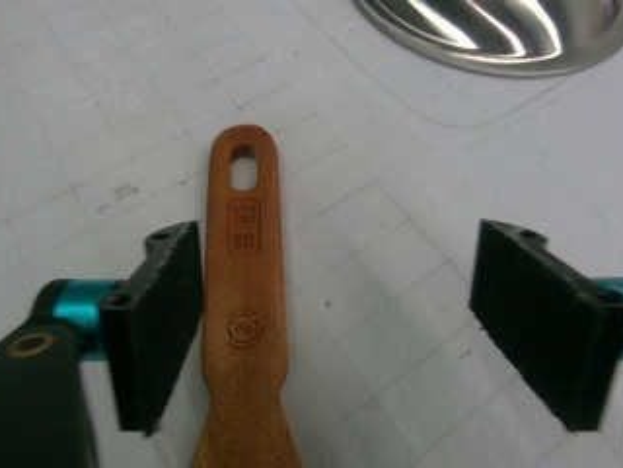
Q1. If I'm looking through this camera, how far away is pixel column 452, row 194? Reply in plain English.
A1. It's roughly 157 millimeters from the lens.

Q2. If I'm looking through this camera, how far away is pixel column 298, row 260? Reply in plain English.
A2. It's roughly 142 millimeters from the lens.

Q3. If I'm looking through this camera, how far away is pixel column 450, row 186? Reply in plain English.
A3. It's roughly 159 millimeters from the lens.

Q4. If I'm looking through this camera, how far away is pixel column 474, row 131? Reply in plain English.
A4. It's roughly 171 millimeters from the lens.

